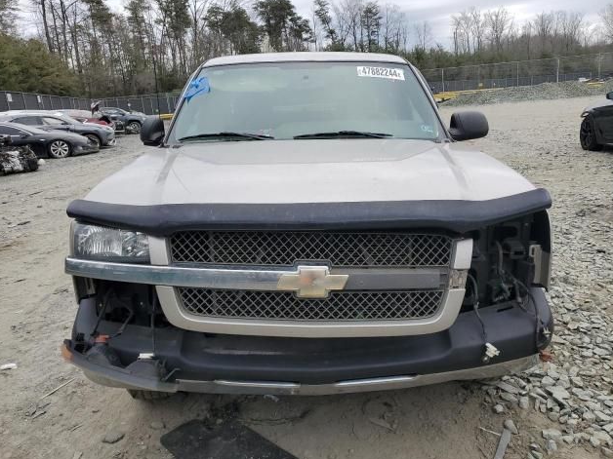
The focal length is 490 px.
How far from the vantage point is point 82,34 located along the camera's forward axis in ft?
185

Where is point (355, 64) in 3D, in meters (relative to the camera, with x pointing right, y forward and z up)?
(0.37, 3.64, 1.23)

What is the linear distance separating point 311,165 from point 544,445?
174cm

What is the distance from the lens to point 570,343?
126 inches

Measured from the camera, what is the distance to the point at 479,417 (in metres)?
2.54

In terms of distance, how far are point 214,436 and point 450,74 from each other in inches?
2224

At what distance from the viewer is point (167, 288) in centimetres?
198

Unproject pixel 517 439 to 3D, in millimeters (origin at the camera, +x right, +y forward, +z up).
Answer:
(1029, 2370, -1027)

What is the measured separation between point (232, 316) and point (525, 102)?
36.7 metres

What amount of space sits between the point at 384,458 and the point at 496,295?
92 centimetres

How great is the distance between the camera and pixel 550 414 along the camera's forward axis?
2.54m

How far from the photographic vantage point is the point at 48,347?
11.4 feet

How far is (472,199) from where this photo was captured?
6.45 feet

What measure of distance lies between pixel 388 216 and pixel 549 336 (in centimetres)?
93

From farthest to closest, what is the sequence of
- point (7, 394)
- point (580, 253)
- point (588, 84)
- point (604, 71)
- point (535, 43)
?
point (535, 43), point (604, 71), point (588, 84), point (580, 253), point (7, 394)

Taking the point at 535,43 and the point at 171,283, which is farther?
the point at 535,43

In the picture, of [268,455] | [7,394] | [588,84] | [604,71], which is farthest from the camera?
[604,71]

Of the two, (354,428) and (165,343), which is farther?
(354,428)

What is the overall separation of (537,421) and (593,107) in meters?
10.4

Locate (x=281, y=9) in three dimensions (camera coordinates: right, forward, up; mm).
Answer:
(-3341, 65668, 29625)

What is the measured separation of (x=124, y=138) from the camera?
994 inches

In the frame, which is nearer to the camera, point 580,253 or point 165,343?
point 165,343

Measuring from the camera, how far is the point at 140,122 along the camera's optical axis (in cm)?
2845
